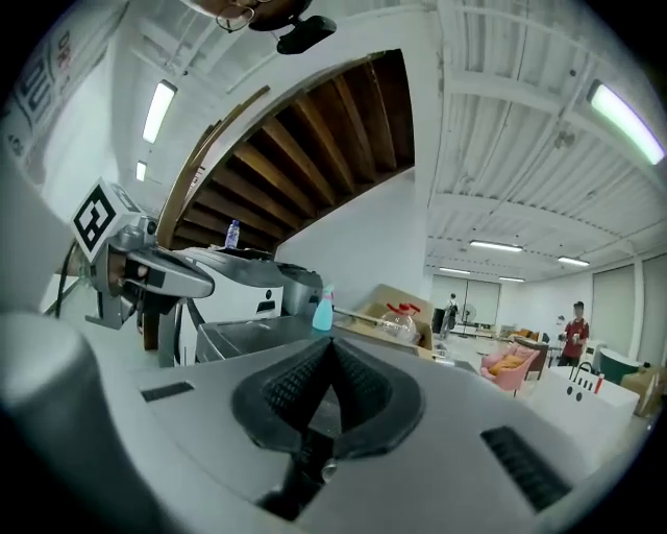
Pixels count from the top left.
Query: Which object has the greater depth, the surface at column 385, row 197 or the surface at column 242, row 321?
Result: The surface at column 385, row 197
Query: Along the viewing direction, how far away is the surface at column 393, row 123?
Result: Around 1.13 m
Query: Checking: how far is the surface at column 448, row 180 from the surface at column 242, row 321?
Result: Around 2.54 m
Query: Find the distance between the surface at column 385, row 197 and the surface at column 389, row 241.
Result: Around 0.52 m
